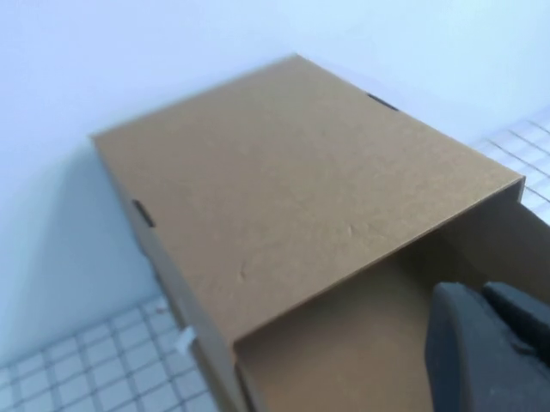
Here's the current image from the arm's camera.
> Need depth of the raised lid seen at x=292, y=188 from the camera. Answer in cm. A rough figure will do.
That's 33 cm.
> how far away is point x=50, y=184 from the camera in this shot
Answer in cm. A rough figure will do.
Around 41 cm.
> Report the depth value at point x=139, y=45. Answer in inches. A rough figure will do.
I'd say 15 in.
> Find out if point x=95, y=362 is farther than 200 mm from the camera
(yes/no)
yes
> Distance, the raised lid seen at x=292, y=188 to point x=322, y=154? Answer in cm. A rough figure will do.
Roughly 4 cm.
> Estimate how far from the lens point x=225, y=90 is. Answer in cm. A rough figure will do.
Point x=225, y=90 sits about 43 cm away.
